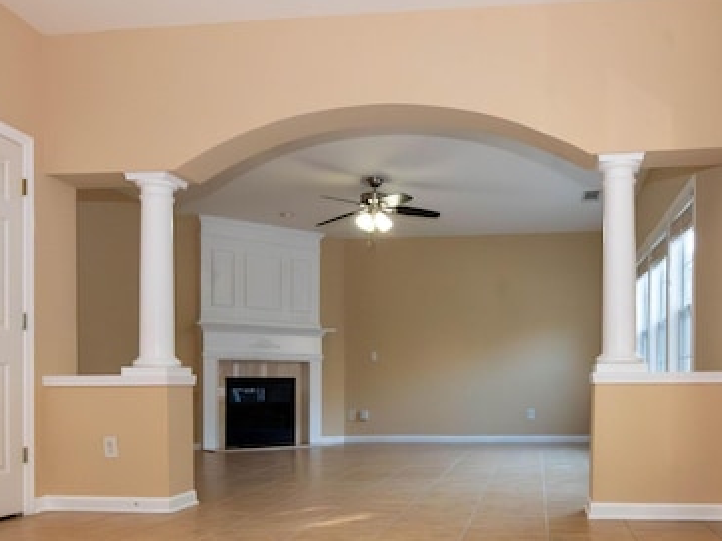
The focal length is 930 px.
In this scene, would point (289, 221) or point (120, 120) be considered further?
point (289, 221)

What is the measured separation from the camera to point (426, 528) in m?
4.67

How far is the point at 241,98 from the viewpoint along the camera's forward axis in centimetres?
537

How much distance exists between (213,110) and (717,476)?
340cm

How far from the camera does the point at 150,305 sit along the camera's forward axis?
546cm

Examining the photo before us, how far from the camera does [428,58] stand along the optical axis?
5.26m

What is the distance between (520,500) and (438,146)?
3103mm

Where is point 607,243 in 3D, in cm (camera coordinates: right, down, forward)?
(136, -14, 527)

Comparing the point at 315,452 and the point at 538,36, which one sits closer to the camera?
the point at 538,36

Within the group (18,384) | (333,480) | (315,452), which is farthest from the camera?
(315,452)

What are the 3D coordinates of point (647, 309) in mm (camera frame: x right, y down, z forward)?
(2917, 404, 9704)

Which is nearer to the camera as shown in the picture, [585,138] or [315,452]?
[585,138]

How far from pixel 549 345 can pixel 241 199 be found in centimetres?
467

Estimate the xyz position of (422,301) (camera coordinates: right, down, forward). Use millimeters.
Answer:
(798, 408, 12206)

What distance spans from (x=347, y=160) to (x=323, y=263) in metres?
4.02

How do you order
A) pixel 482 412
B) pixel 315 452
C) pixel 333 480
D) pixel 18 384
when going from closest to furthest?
pixel 18 384 < pixel 333 480 < pixel 315 452 < pixel 482 412

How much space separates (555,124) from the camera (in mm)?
5160

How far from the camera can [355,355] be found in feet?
40.1

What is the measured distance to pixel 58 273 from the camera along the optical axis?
5.46m

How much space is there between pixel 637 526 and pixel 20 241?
3.62m

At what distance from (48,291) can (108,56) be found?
1.43m

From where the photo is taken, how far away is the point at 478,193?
9.71 meters

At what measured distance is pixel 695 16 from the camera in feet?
16.8
